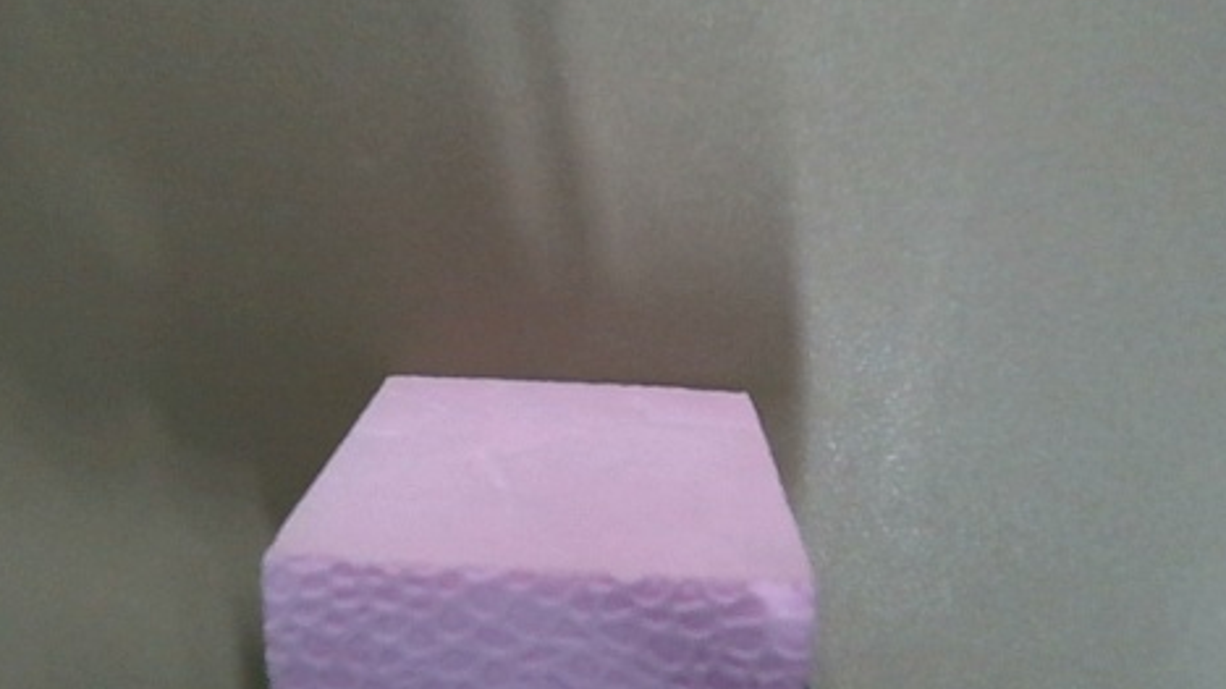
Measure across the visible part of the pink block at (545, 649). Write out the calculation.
Actual size ≈ 5.8 cm
Opposite edges: (268, 649), (808, 649)
Apparent size = 808 - 268 = 540 px
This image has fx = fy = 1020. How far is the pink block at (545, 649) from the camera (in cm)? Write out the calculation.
Depth = focal length * actual size / apparent size = 1020 * 5.8 / 540 = 11.0 cm
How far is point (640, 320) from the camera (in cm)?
16.3
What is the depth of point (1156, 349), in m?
0.164
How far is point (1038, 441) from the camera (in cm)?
16.8
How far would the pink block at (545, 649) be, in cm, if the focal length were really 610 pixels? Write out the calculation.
Depth = focal length * actual size / apparent size = 610 * 5.8 / 540 = 6.6 cm
